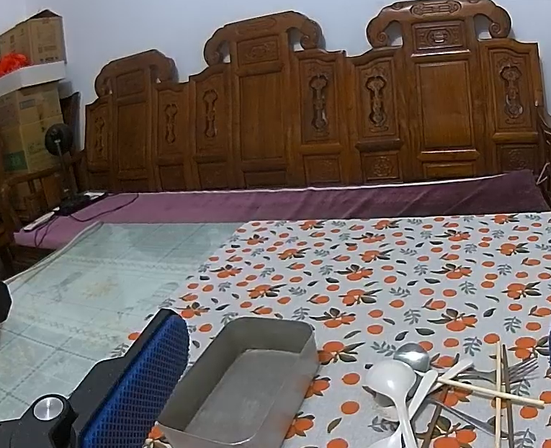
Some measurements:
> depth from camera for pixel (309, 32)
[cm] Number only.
158.4
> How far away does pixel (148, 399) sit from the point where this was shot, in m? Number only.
0.097
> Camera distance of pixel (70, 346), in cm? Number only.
68.3
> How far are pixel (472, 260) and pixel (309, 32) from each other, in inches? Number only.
47.8
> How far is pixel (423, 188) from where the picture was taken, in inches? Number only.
54.5
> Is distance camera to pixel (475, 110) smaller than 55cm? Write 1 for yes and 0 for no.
0
